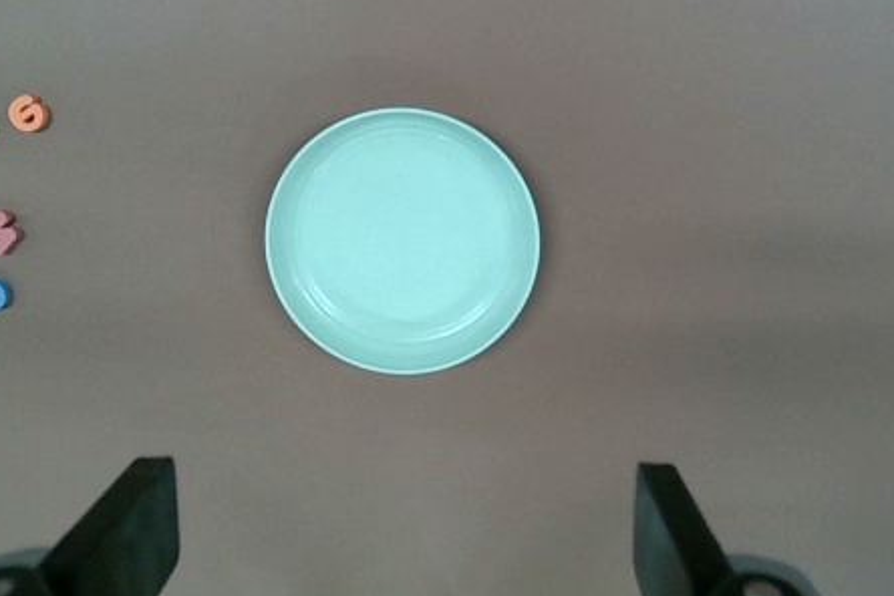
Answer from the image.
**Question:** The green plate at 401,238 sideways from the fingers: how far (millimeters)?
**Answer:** 32 millimeters left.

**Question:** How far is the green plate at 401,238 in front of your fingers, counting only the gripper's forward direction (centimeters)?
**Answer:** Around 42 centimeters forward.

